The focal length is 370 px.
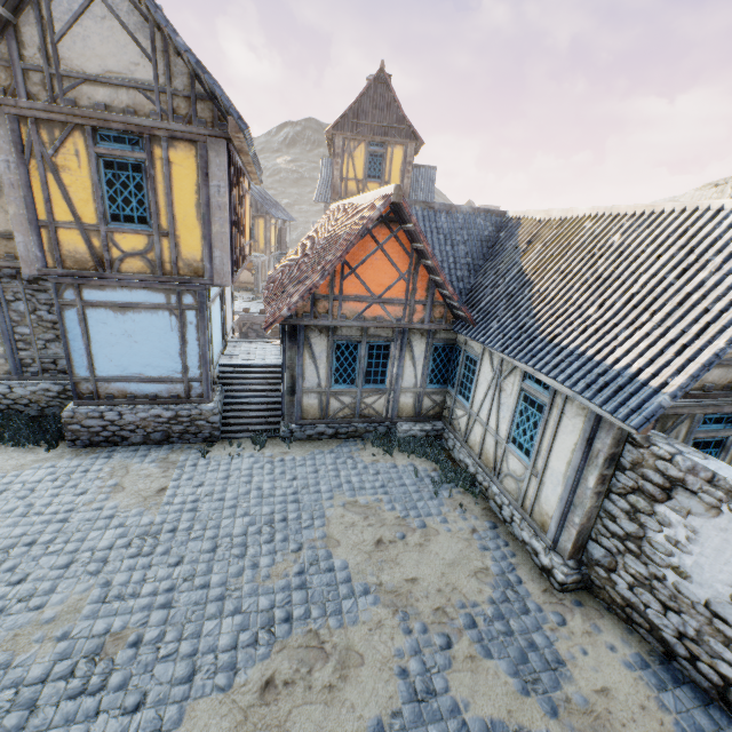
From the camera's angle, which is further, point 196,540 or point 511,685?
point 196,540

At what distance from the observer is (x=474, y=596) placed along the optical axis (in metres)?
6.05

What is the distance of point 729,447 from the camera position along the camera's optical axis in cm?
629

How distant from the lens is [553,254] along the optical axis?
8328 mm

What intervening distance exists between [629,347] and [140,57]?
32.4 feet

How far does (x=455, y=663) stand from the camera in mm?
5059

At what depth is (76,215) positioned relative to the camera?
7418mm

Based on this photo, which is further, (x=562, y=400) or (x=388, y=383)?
(x=388, y=383)

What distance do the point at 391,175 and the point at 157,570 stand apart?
1937 centimetres

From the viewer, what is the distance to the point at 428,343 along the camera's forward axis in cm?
995

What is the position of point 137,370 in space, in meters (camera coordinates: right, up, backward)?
(-5.43, -0.10, -8.70)

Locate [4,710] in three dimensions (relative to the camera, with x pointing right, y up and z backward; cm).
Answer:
(-411, -392, -416)

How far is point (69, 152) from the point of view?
7.08 metres

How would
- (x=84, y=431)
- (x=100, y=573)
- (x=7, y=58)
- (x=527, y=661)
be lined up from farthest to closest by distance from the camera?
(x=84, y=431) → (x=7, y=58) → (x=100, y=573) → (x=527, y=661)

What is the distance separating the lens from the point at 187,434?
925cm

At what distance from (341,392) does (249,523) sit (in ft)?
13.1

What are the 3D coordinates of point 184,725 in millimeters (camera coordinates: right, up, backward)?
(-2072, -4112, -4184)

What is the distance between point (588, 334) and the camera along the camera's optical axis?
614 cm

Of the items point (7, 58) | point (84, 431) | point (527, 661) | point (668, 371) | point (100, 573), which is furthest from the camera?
point (84, 431)

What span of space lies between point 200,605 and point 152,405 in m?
5.18

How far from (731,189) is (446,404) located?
135ft

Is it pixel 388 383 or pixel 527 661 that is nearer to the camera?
pixel 527 661

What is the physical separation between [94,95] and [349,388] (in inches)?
312
